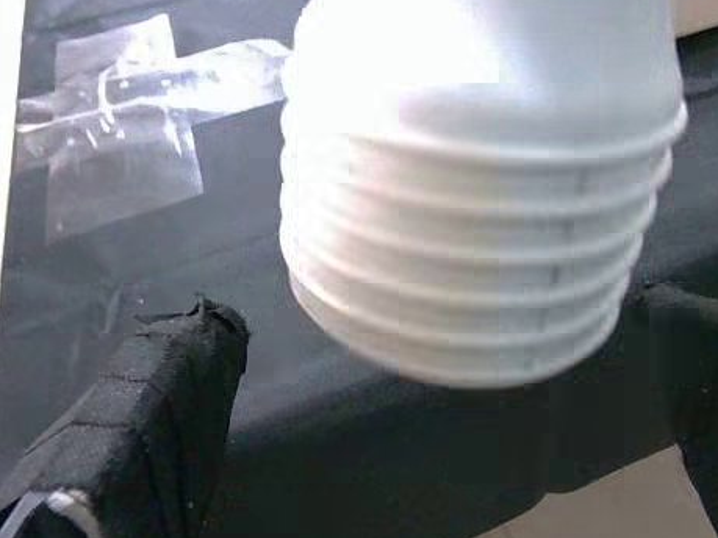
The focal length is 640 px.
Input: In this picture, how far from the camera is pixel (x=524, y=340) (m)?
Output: Approximately 0.09 m.
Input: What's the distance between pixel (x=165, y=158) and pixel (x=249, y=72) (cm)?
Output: Somewhere around 6 cm.
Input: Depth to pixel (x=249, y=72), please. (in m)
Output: Somewhere near 0.30 m.
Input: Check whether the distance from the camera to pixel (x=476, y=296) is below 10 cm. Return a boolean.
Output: true
